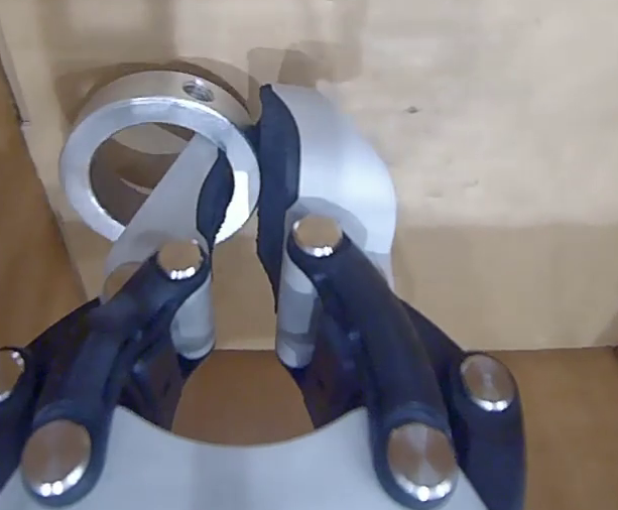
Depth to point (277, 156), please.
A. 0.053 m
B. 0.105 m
B
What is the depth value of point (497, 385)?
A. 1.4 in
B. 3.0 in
B
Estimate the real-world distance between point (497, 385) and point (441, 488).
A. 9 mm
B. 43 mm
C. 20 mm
C
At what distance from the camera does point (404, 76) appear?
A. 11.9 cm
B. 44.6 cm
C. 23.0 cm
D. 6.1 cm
A
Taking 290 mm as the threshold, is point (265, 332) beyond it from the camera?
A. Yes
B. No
B
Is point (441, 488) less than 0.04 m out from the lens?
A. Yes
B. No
B
